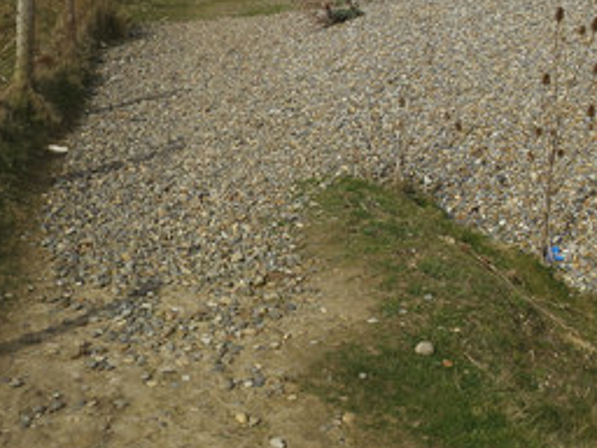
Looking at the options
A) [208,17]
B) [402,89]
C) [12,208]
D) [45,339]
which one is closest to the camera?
[45,339]

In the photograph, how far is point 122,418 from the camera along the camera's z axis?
539 cm

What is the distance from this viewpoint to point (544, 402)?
5.67 m

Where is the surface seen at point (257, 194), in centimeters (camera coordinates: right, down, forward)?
(-43, -32, 891)

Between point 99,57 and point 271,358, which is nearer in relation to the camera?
point 271,358

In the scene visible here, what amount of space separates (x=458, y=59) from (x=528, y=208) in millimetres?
5049

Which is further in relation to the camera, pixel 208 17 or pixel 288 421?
pixel 208 17

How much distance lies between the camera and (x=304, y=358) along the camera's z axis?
6.10 metres

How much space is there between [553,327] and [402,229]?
1.65 meters

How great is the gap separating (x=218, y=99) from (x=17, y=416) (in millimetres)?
7788

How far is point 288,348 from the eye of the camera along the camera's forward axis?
623 centimetres

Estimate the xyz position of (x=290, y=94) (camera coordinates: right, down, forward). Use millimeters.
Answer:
(-130, -1942, 12647)

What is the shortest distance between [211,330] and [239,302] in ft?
1.62

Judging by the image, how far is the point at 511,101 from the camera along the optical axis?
36.8 ft

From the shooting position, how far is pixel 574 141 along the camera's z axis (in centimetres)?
992

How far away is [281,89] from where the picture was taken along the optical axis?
42.5 ft

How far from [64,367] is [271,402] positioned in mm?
1461

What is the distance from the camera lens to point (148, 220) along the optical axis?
826cm

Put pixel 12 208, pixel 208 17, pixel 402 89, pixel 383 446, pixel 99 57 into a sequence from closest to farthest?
1. pixel 383 446
2. pixel 12 208
3. pixel 402 89
4. pixel 99 57
5. pixel 208 17

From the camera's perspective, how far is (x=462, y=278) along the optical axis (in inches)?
281

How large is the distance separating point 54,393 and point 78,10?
1139 centimetres

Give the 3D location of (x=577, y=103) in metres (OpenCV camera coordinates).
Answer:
(3.46, -1.53, 10.87)
